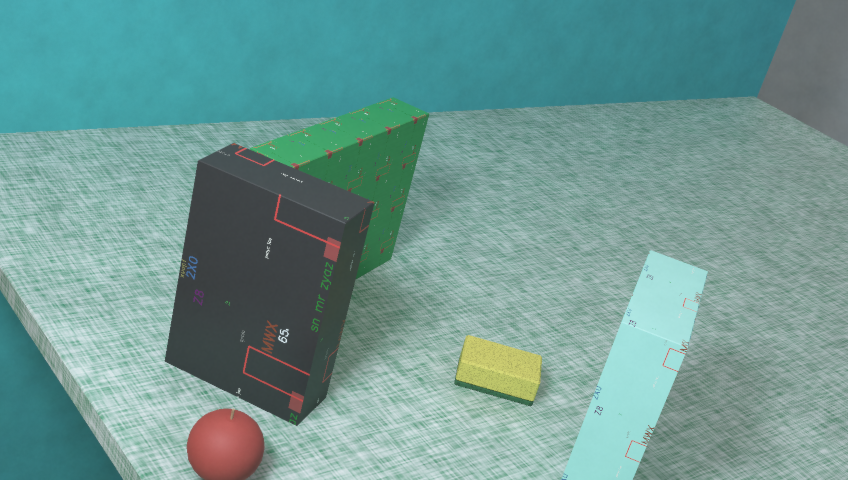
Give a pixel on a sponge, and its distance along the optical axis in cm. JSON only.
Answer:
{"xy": [499, 370], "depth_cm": 122.0}

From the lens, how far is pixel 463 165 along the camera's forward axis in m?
1.78

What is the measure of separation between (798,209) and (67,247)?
126.7cm

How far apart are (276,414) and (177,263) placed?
290mm

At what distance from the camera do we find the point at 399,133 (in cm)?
131.0

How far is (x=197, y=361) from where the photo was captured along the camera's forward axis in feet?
3.69

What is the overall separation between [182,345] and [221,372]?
0.05 meters

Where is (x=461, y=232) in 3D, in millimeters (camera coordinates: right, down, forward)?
(52, -10, 1570)

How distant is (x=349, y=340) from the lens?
1262mm

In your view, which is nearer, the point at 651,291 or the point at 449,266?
the point at 651,291

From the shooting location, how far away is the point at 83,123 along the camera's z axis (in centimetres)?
156.1

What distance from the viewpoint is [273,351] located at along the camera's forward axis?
3.555 ft

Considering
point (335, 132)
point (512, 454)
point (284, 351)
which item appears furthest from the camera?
point (335, 132)

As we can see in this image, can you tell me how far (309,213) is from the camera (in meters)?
1.01

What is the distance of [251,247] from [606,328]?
555 millimetres

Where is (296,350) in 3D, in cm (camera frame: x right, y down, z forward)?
(-12.1, 10.5, 107.2)

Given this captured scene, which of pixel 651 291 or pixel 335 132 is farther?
pixel 335 132

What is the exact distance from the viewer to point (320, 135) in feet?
4.00
